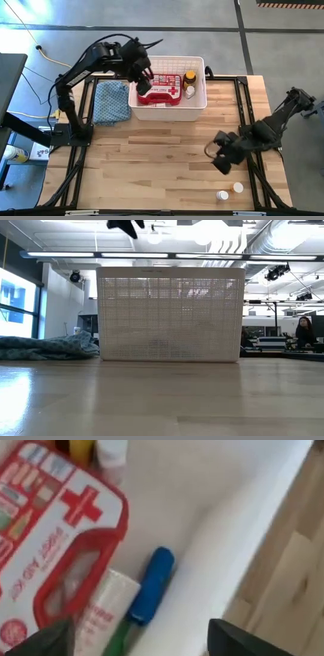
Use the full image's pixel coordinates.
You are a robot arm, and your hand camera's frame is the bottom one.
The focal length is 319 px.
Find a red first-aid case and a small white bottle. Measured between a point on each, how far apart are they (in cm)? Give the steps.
Red first-aid case: pixel (18, 547), depth ≈ 35.3 cm
Small white bottle: pixel (112, 444), depth ≈ 39.1 cm
Gap in the image plane ≈ 16.7 cm
Depth gap = 39.1 − 35.3 = 3.8 cm
Distance = √(gap in the image plane² + depth gap²) = √(16.7² + 3.8²) = 17.1 cm
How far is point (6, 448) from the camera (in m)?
0.374
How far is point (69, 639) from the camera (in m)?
0.097
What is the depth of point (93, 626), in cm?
36.8
